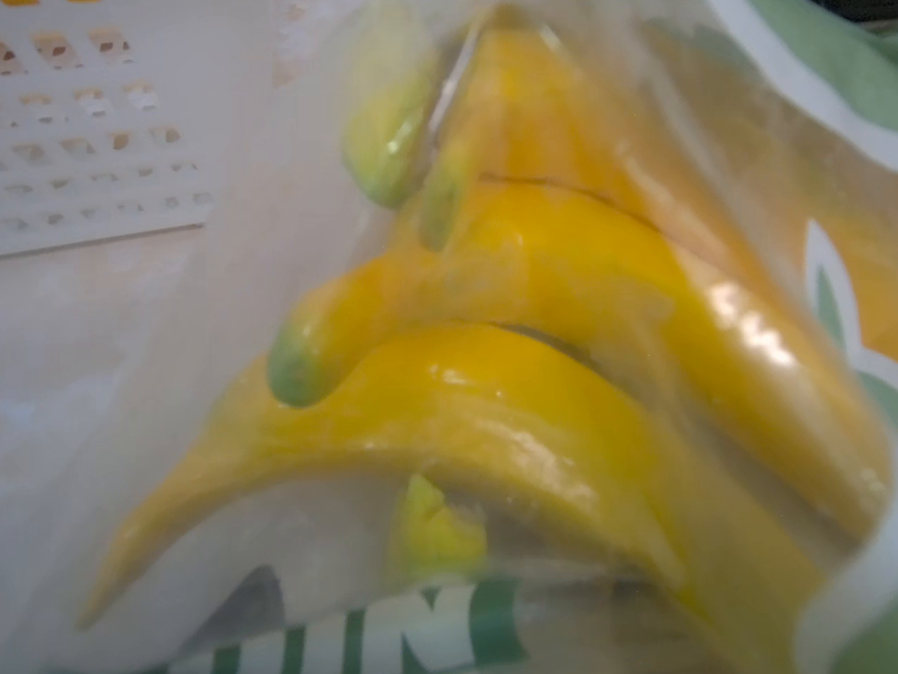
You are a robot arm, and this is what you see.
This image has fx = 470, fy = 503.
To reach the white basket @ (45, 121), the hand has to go left.
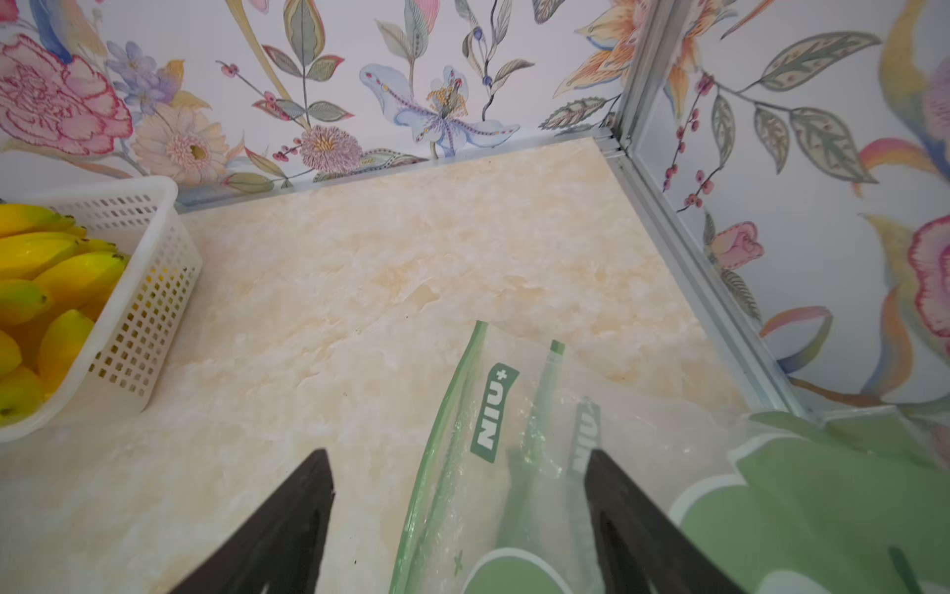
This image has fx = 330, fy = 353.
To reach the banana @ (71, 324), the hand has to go left.
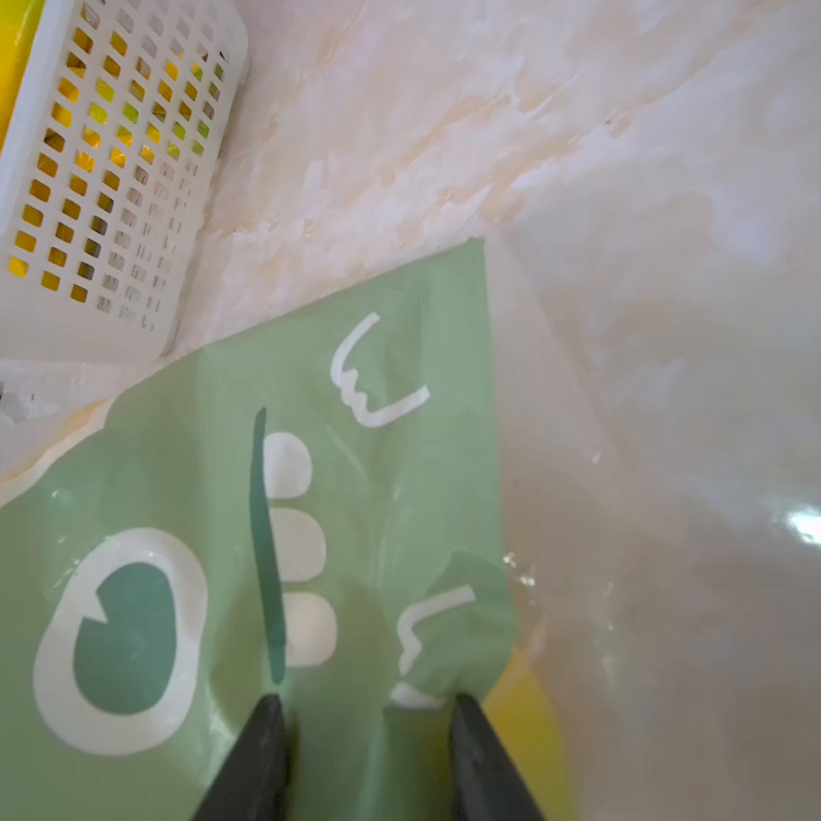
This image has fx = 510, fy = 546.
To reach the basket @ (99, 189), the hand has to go left.
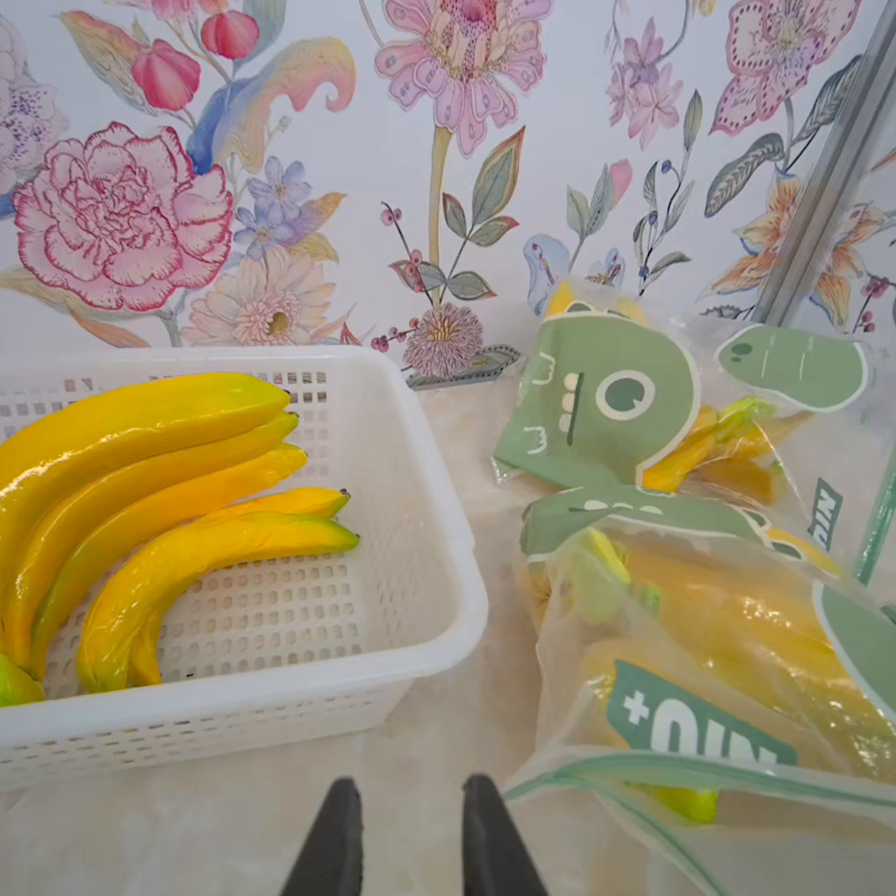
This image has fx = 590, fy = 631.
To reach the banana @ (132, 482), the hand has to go left.
